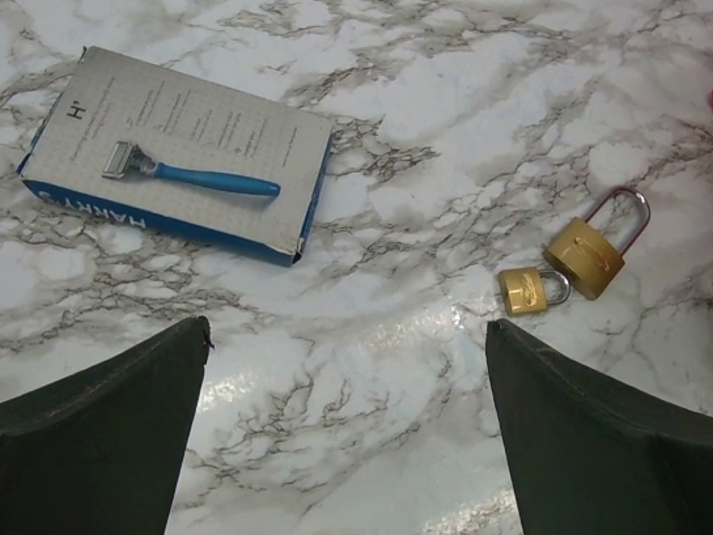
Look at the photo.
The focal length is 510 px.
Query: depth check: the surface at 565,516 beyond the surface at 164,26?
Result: no
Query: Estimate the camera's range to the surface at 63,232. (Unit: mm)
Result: 366 mm
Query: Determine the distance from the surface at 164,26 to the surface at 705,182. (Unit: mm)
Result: 510 mm
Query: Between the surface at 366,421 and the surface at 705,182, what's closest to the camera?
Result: the surface at 366,421
